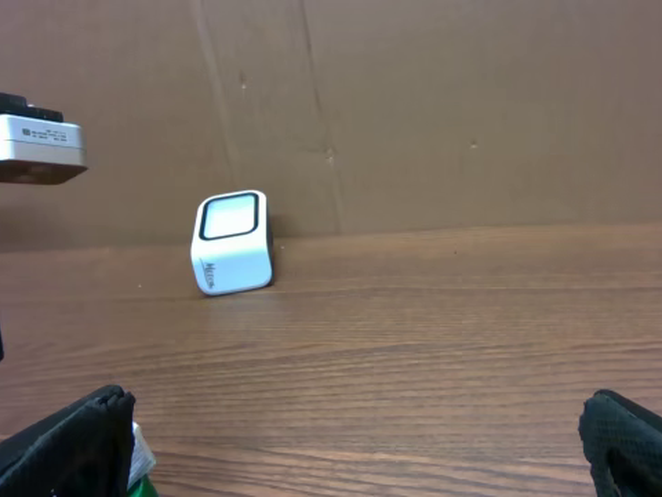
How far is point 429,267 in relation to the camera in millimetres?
529

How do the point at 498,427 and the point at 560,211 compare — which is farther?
the point at 560,211

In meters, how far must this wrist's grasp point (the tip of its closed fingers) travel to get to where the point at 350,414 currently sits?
0.262

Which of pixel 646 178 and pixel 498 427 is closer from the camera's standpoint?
pixel 498 427

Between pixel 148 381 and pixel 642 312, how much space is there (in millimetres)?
456

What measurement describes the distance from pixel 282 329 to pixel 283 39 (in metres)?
0.358

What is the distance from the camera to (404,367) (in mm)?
376

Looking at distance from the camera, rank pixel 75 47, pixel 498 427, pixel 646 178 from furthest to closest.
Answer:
1. pixel 75 47
2. pixel 646 178
3. pixel 498 427

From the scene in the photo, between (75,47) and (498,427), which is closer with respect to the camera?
(498,427)

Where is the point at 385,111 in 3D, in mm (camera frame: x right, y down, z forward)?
(71, -176, 570)

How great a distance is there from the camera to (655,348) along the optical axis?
34.0 cm

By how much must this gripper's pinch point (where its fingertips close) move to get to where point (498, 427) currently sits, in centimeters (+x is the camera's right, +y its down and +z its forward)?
(10.9, 9.0, 20.8)

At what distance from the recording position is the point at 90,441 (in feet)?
0.276

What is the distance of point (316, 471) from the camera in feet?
0.985

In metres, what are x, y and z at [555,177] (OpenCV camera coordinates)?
(0.288, -0.091, 0.549)

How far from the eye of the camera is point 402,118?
56.8 cm

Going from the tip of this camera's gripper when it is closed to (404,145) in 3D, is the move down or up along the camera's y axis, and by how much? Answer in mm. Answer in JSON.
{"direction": "up", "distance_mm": 170}

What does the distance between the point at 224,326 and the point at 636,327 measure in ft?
1.306

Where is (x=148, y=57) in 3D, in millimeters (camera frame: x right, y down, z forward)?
(-244, -257, 621)

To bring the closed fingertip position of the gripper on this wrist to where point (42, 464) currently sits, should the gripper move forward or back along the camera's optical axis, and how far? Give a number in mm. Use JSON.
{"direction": "back", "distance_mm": 22}

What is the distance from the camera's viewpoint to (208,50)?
23.40 inches

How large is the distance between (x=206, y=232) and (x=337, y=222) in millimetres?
191

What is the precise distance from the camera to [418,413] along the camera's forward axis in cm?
32.8

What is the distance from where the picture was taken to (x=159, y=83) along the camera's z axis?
2.081 feet

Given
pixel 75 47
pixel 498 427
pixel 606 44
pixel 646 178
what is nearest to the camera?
pixel 498 427

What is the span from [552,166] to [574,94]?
0.088m

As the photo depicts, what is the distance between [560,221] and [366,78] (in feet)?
1.040
